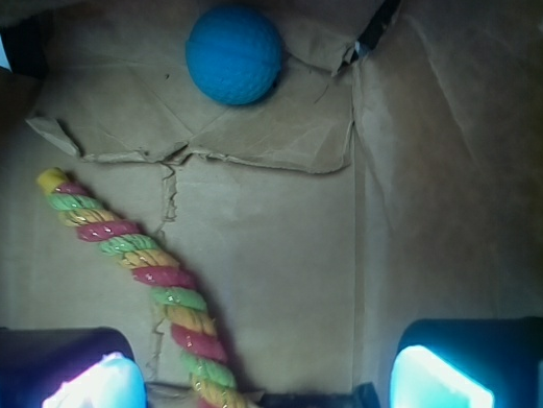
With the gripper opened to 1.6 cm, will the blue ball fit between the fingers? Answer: No.
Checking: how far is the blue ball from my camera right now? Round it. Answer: 14 cm.
